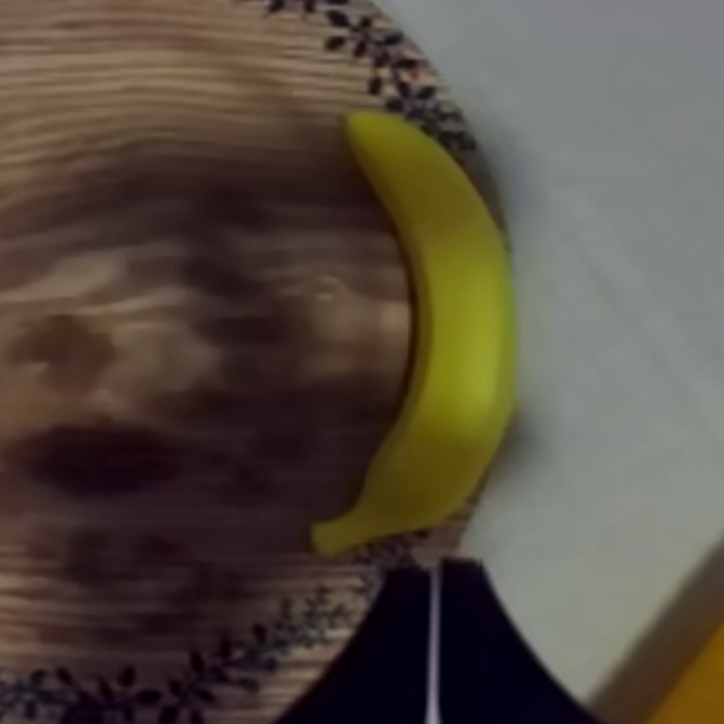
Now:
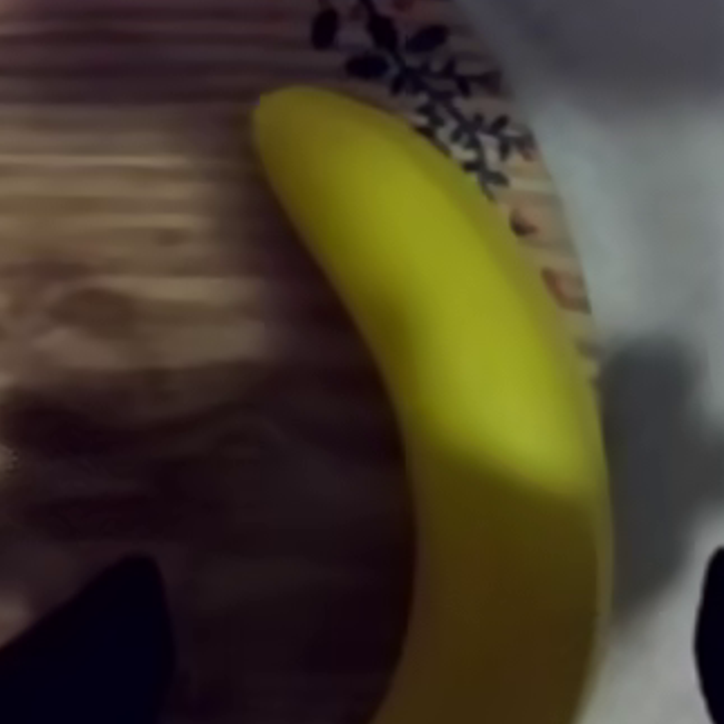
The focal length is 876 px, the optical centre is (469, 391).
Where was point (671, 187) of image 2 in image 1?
[551, 174]
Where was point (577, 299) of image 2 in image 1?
[500, 223]
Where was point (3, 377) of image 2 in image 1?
[191, 250]
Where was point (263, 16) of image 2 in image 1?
[343, 78]
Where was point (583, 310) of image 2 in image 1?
[503, 229]
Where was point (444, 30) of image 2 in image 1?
[434, 89]
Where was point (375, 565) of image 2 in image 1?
[392, 363]
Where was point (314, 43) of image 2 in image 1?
[369, 93]
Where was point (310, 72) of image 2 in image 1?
[366, 107]
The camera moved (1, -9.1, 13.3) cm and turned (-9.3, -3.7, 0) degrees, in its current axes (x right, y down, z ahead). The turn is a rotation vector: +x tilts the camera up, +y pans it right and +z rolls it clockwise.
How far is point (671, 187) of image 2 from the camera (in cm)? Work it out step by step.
Same point in image 1: (551, 174)
Lens distortion: too large to triangulate
Estimated depth ~ 16.8 cm
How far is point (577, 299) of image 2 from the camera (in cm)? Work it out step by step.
Same point in image 1: (500, 223)
Lens distortion: small
Corrected for the turn = (500, 223) rotated by (9.3, 3.7, 0) degrees = (560, 68)
Shift in y = 68 - 299 = -231 px
Pixels from centre = 68 - 391 = -323 px
Depth = (focal length * move down - pixels from centre * move ahead) / shift = (876 * (-9.1) - (-323) * 13.3) / (-231) = (-7971.6 - (-4295.9)) / (-231) = -3675.7 / (-231) = 15.9 cm
